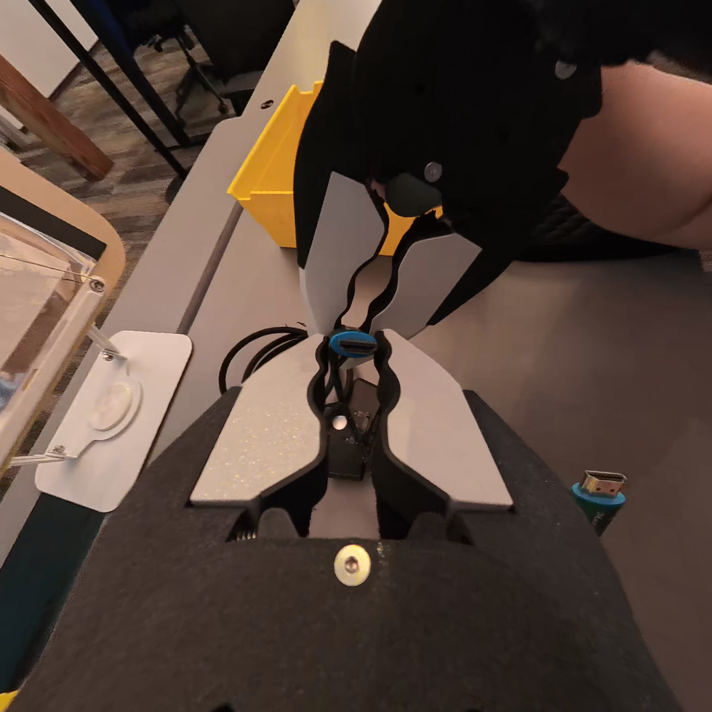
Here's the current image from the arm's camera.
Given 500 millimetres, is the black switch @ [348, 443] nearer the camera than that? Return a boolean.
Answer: true
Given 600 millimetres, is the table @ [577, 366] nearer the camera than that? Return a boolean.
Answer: true
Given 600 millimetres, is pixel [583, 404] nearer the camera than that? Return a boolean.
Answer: true
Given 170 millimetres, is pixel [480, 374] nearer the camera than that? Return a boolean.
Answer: false
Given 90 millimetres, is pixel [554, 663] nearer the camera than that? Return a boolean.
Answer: true
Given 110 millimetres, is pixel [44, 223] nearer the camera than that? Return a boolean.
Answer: false
